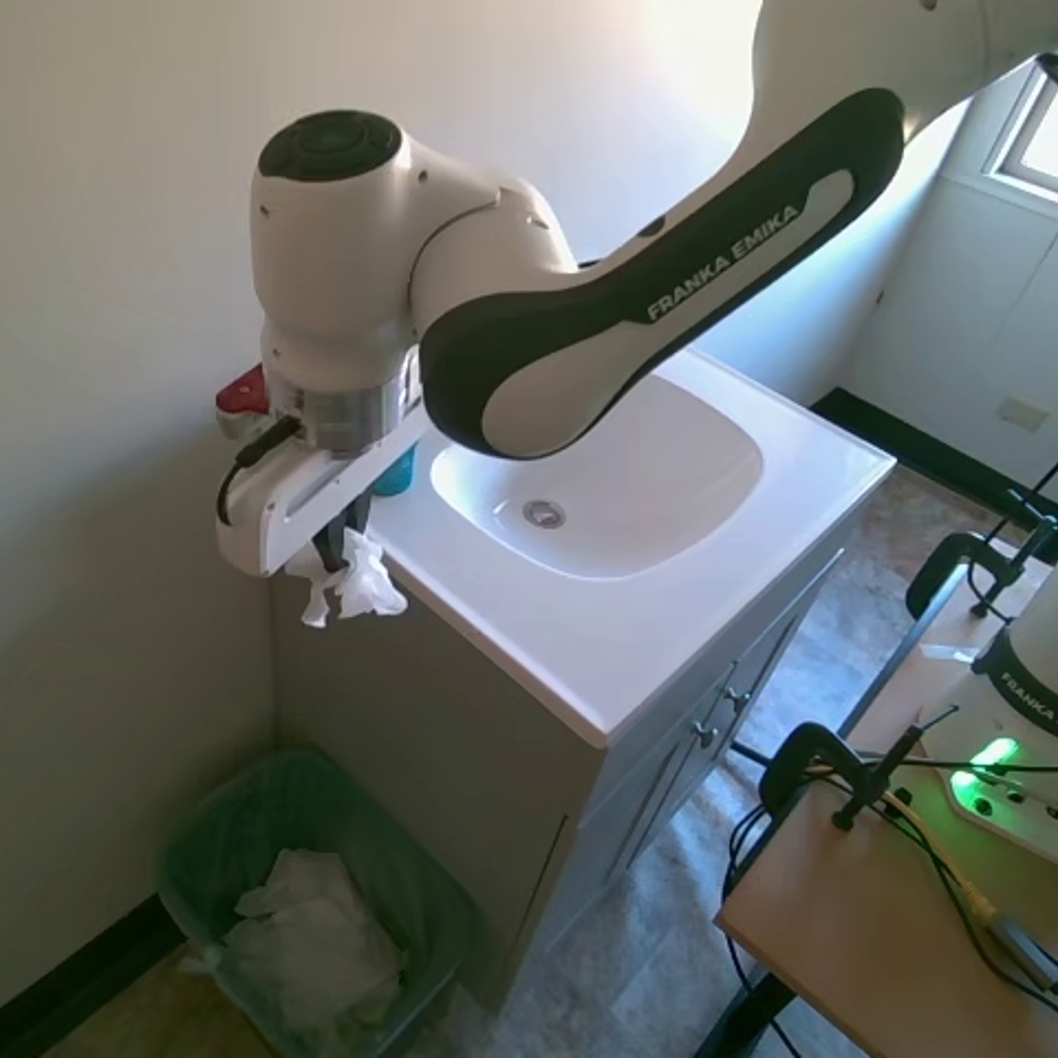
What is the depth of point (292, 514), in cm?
54.8
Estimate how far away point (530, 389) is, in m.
0.412
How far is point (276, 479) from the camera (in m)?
0.518
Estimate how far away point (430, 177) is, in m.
0.443
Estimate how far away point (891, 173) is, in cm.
40.4
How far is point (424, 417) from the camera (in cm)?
64.0
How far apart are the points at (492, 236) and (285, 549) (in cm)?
24.1
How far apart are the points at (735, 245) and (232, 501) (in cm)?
30.8
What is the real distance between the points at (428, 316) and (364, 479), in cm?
18.6
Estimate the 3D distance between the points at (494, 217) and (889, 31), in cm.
19.7
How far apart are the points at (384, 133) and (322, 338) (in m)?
0.108
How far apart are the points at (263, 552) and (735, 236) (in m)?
0.326
